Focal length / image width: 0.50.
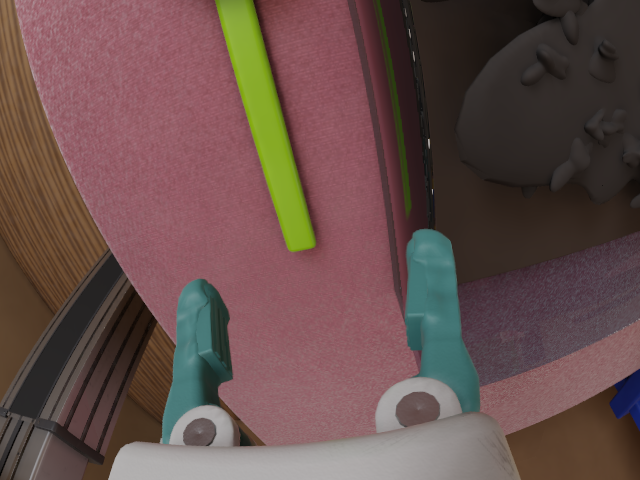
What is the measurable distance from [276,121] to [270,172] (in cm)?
4.0

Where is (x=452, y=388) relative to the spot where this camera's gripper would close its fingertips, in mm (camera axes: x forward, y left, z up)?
(-61, -32, -18)

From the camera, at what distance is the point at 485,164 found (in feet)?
0.581

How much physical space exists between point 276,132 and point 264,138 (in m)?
0.010

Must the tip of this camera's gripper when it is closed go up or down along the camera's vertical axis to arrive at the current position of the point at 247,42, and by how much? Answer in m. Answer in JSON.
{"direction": "up", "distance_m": 0.151}

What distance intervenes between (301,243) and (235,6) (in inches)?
7.75

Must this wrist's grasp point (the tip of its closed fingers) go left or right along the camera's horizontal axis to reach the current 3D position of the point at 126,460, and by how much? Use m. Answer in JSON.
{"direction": "left", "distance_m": 0.033}

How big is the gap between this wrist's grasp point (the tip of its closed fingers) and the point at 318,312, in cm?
22.2

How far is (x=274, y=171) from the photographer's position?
0.241m

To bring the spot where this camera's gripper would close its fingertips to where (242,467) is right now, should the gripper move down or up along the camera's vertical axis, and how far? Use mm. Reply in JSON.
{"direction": "down", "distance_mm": 21}

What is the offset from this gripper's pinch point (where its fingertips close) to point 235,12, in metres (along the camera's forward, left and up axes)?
(0.054, 0.055, 0.171)

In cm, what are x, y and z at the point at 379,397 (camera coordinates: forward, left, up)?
(43.6, -8.9, -23.7)

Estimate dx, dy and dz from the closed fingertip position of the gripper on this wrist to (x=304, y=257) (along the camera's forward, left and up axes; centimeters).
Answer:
(17.5, 1.1, -0.2)

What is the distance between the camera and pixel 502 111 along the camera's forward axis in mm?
157

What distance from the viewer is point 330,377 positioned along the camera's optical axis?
0.401m

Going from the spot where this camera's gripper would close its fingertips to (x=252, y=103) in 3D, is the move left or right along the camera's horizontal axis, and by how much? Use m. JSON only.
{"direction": "left", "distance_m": 0.045}

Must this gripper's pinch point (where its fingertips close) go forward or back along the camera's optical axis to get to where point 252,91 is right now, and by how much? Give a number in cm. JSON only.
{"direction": "forward", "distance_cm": 8.5}

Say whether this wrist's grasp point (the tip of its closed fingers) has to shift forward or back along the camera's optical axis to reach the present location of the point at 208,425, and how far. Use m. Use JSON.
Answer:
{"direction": "back", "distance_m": 0.058}

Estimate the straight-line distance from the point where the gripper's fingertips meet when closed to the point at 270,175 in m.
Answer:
0.141

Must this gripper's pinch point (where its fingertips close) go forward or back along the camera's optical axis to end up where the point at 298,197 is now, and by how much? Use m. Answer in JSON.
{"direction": "forward", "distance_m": 0.131}
